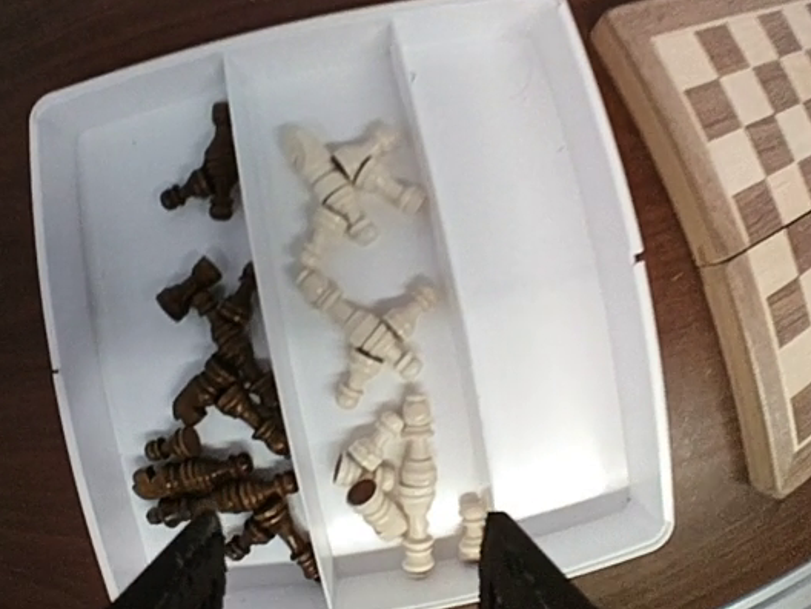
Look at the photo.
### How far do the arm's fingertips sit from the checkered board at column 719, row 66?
29.1 cm.

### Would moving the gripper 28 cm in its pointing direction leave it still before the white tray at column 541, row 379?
No.

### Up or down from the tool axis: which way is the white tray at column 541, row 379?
Down.

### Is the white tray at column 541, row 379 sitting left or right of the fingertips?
Right.

